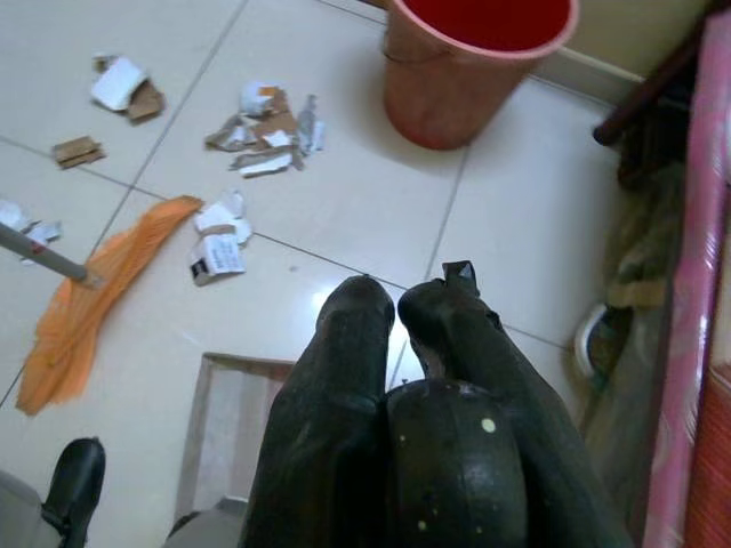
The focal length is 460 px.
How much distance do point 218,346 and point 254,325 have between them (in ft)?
0.21

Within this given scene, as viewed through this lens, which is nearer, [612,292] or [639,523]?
[639,523]

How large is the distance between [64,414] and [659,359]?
834 millimetres

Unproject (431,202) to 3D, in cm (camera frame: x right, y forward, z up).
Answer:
(12.5, 88.1, 11.6)

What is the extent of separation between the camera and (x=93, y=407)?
70.1 centimetres

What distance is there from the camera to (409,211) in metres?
0.87

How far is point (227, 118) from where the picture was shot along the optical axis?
89.8 centimetres

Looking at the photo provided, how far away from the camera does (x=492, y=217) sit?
0.88 metres

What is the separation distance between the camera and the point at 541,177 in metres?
0.91

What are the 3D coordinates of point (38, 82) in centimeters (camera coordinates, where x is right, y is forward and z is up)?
(-62.4, 89.0, 34.5)

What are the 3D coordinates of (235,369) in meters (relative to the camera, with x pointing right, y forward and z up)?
(-0.204, 0.735, -0.167)

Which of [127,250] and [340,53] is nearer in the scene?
[127,250]

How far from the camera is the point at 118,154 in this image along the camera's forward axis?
853 mm

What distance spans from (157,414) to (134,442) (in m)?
0.05

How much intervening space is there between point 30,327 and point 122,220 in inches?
8.66

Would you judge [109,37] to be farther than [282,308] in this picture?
Yes

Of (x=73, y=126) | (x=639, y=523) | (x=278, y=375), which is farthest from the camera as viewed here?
(x=73, y=126)

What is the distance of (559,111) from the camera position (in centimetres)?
96.1

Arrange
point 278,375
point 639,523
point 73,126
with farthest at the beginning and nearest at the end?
point 73,126, point 278,375, point 639,523

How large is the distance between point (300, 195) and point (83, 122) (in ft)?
1.41

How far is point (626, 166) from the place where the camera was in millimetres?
896

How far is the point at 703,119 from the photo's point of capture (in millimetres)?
601

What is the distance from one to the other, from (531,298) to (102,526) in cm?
76.1
